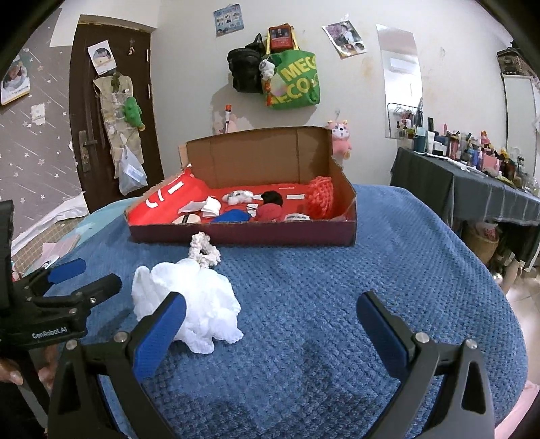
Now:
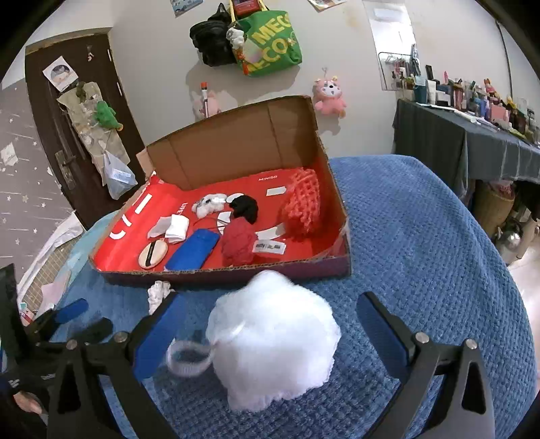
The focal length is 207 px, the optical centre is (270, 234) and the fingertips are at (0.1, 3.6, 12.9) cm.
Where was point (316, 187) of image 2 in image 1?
[331, 189]
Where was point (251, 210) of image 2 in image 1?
[279, 201]
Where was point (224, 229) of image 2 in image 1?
[257, 210]
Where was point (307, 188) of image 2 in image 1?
[325, 187]
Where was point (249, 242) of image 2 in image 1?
[281, 214]
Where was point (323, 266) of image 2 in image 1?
[338, 229]
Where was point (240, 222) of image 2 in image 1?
[271, 204]
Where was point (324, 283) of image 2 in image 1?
[335, 247]
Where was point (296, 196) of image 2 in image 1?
[318, 191]
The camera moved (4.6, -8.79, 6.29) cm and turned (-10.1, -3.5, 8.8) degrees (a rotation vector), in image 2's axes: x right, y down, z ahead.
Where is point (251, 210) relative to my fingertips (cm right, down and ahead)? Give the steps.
Match in image 1: (279, 201)
Lens distortion: small
Without the rotation = (279, 201) rotated by (10.1, 3.5, -8.8) degrees = (284, 160)
Disparity in y = 160 − 210 = -50 px
Pixels from centre = 160 − 234 = -74 px
Depth = (focal length × move down − pixels from centre × move ahead) / disparity = (207 × (-8.79) − (-74) × 6.29) / (-50) = (-1819.53 − (-465.46)) / (-50) = -1354.07 / (-50) = 27.1 cm
Right of the camera = (x − centre x) × depth / focal length = (251 − 270) × 27.1 / 207 = -2.5 cm
Down from the camera = (y − centre y) × depth / focal length = (210 − 234) × 27.1 / 207 = -3.1 cm
Offset = (right, down, depth) − fingertips = (-2.5, -3.1, 27.1) − (0.1, 3.6, 12.9) = (-2.6, -6.7, 14.2) cm
Between the fingers? no
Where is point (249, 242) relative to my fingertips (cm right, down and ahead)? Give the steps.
Match in image 1: (281, 214)
Lens distortion: small
Without the rotation = (281, 214) rotated by (10.1, 3.5, -8.8) degrees = (288, 174)
Disparity in y = 174 − 242 = -68 px
Pixels from centre = 174 − 234 = -60 px
Depth = (focal length × move down − pixels from centre × move ahead) / disparity = (207 × (-8.79) − (-60) × 6.29) / (-68) = (-1819.53 − (-377.4)) / (-68) = -1442.13 / (-68) = 21.2 cm
Right of the camera = (x − centre x) × depth / focal length = (249 − 270) × 21.2 / 207 = -2.2 cm
Down from the camera = (y − centre y) × depth / focal length = (242 − 234) × 21.2 / 207 = 0.8 cm
Offset = (right, down, depth) − fingertips = (-2.2, 0.8, 21.2) − (0.1, 3.6, 12.9) = (-2.3, -2.8, 8.3) cm
Between the fingers? no
